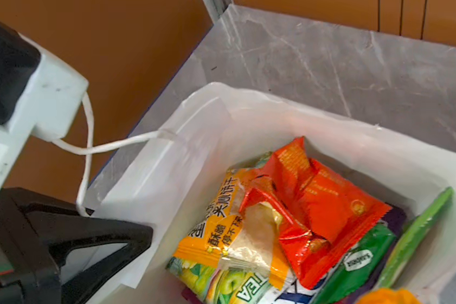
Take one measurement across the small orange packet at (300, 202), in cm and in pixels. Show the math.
Physical span ≈ 8.2 cm
Edges: (263, 166), (349, 249)
Span in the image = √((349 - 263)² + (249 - 166)²) = 120 px
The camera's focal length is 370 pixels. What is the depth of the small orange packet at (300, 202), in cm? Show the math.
Distance from the camera = focal length · physical span / span in the image = 370 · 8.2 / 120 = 25.3 cm
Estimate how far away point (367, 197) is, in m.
0.254
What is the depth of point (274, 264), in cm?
23.8
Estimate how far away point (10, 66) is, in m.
0.126
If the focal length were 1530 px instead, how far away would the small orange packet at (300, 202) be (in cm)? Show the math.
Distance from the camera = focal length · physical span / span in the image = 1530 · 8.2 / 120 = 104.5 cm
